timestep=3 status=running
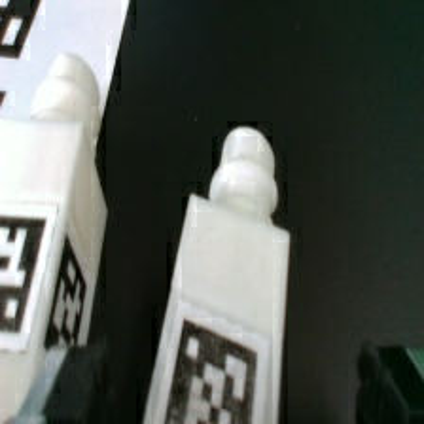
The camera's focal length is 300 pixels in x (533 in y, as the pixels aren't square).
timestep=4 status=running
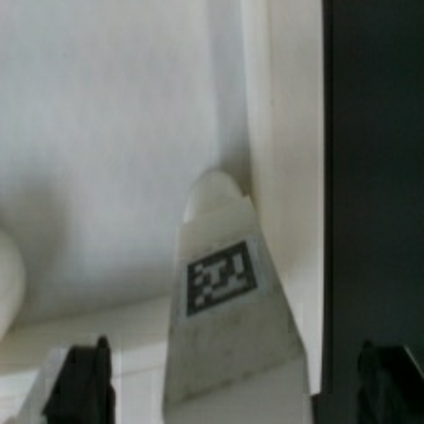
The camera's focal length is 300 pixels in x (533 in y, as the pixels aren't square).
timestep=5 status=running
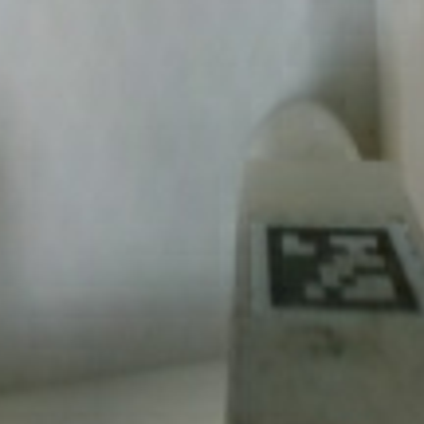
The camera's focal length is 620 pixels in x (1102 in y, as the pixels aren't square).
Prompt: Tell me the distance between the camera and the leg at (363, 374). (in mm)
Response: It's about 73 mm away.

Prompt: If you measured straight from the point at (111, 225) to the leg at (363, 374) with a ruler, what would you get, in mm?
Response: approx 95 mm

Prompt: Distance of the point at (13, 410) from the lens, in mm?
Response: I'd say 160 mm.

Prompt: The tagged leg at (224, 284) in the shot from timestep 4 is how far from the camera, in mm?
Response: I'd say 90 mm.

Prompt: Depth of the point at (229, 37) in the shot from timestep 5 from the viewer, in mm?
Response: I'd estimate 148 mm.

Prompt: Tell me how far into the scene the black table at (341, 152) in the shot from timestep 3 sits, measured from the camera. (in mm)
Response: I'd estimate 141 mm.

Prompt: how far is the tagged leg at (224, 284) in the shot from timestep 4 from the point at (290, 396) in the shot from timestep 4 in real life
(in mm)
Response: Just about 28 mm.

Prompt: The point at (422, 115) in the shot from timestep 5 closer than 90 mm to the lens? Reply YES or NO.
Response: NO

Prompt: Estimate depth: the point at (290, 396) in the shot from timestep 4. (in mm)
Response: I'd say 69 mm.

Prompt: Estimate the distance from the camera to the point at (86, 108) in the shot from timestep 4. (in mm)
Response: Depth: 143 mm.

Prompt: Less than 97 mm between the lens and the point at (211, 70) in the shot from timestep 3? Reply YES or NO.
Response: NO

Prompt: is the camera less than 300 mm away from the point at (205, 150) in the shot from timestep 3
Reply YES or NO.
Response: YES

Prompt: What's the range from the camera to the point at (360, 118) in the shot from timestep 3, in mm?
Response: Depth: 149 mm.

